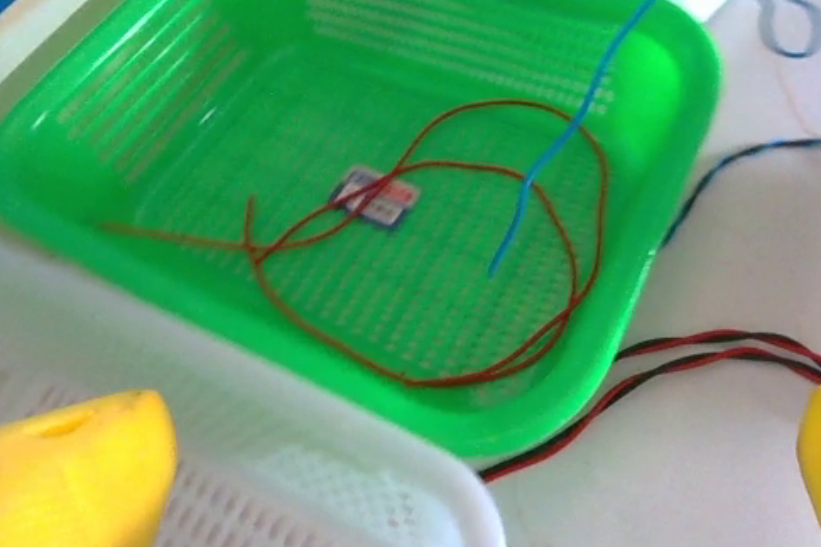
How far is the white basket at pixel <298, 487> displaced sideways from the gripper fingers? 88 mm left.
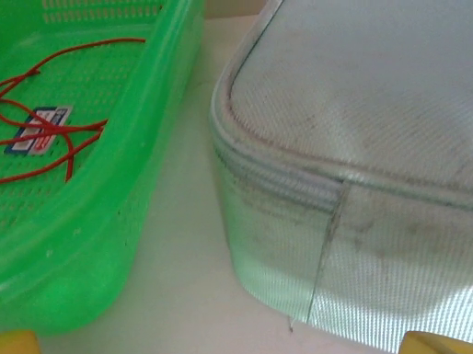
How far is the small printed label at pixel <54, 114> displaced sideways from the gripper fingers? 126 mm left.
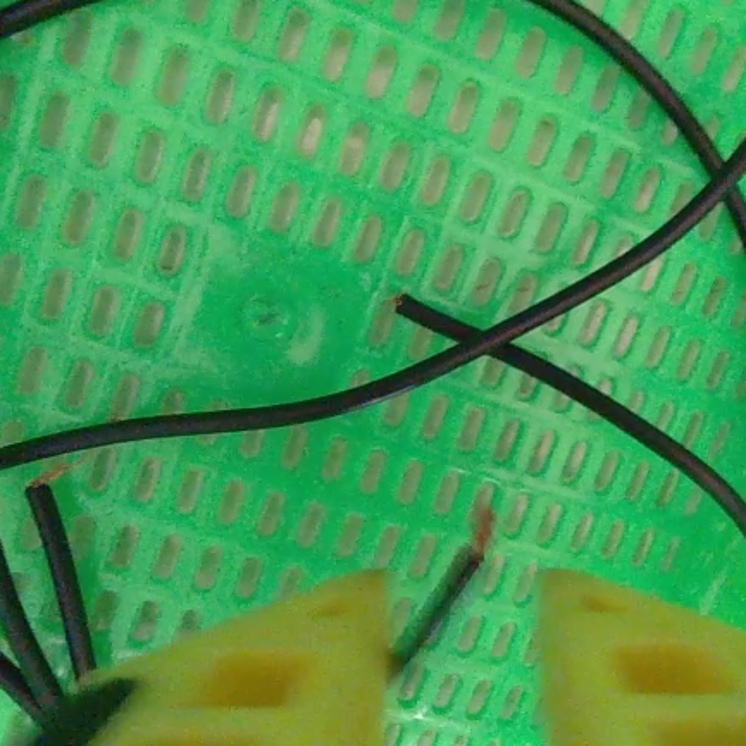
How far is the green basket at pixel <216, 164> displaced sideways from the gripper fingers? 36 mm left.
